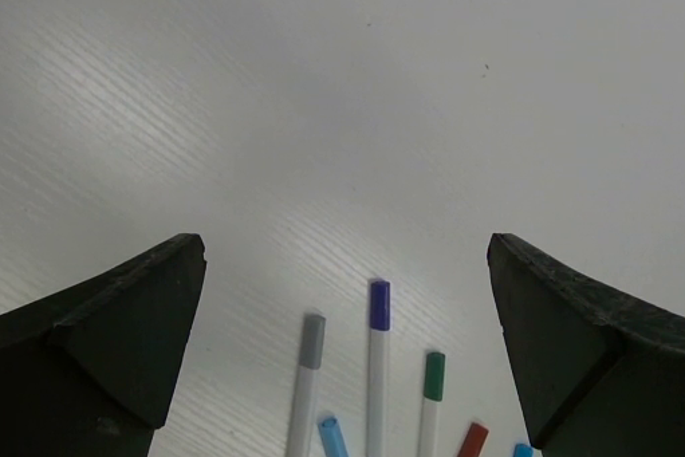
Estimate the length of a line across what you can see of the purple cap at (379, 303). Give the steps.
True size ≈ 3.1 cm
Endpoints: (379, 280), (379, 329)
Size in pixels = 329 - 280 = 49 px
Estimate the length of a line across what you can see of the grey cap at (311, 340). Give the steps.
True size ≈ 3.2 cm
Endpoints: (309, 367), (315, 314)
Size in pixels = sqrt((315 - 309)^2 + (367 - 314)^2) = 53 px
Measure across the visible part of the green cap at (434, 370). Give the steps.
True size ≈ 3.2 cm
Endpoints: (432, 399), (436, 351)
Size in pixels = sqrt((436 - 432)^2 + (399 - 351)^2) = 48 px
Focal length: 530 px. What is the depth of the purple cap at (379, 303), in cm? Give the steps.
Depth = focal length * true size / size in pixels = 530 * 3.1 / 49 = 33.5 cm
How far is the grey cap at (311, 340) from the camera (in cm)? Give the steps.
Depth = focal length * true size / size in pixels = 530 * 3.2 / 53 = 32.0 cm
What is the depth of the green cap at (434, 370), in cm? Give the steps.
Depth = focal length * true size / size in pixels = 530 * 3.2 / 48 = 35.3 cm
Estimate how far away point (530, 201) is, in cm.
39.3
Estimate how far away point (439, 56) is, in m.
0.36
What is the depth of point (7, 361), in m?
0.07
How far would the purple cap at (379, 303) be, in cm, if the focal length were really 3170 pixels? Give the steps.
Depth = focal length * true size / size in pixels = 3170 * 3.1 / 49 = 200.6 cm
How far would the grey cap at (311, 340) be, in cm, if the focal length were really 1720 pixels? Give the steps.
Depth = focal length * true size / size in pixels = 1720 * 3.2 / 53 = 103.8 cm
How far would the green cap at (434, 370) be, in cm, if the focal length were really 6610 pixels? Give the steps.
Depth = focal length * true size / size in pixels = 6610 * 3.2 / 48 = 440.7 cm
